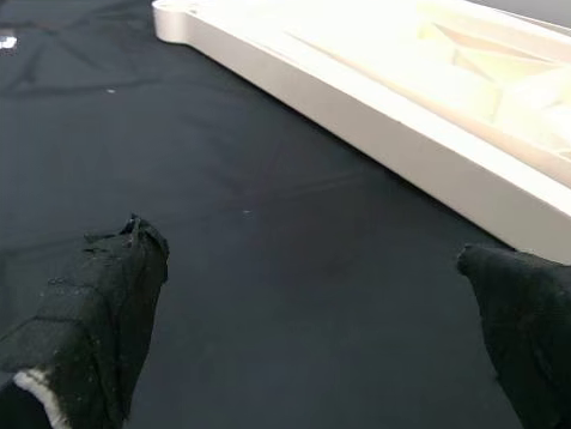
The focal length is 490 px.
What depth would a depth sensor at the camera report for the spot at (109,13) in centimeters? Roughly is fine. Depth: 57 centimetres.
What depth would a depth sensor at the camera report for the spot at (327,402) in centimeters? Roughly is fine. Depth: 18 centimetres.
What depth would a depth sensor at the camera report for the spot at (79,354) in centimeters? Roughly is fine. Depth: 7 centimetres.
What depth would a depth sensor at the camera report for the spot at (245,130) in centimeters? Roughly is fine. Depth: 35 centimetres.
What depth would a depth sensor at the camera report for the spot at (536,188) in centimeters? Roughly is fine. Depth: 25 centimetres.
What depth would a depth sensor at the camera report for the spot at (506,44) in centimeters? Roughly is fine. Depth: 49 centimetres.
In the actual world, the spot at (269,228) is how far from the spot at (506,44) in centimeters? Roughly is fine. Roughly 37 centimetres.
